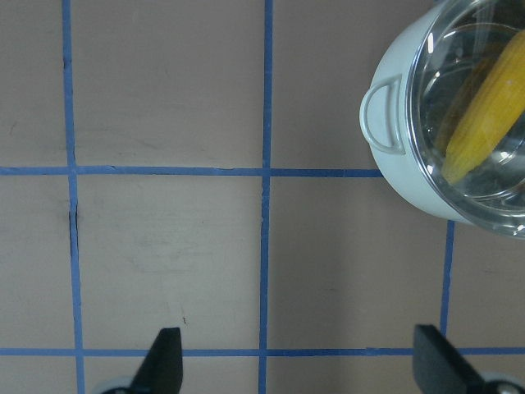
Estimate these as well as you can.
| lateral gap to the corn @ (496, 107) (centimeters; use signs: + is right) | 22.2 |
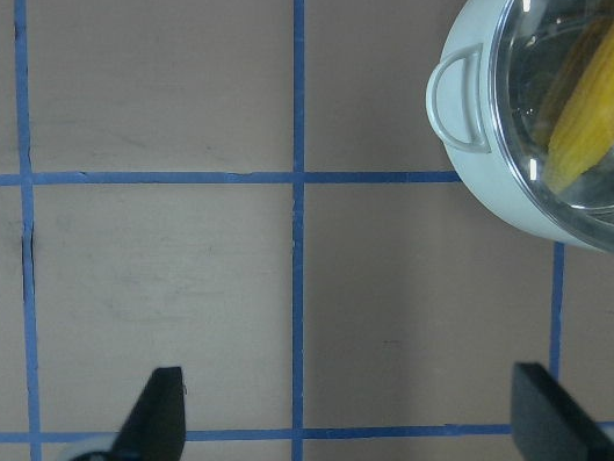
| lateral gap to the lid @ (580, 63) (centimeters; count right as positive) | 20.9 |
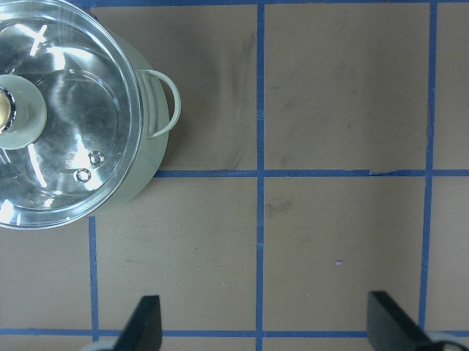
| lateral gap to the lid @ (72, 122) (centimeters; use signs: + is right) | -20.9 |
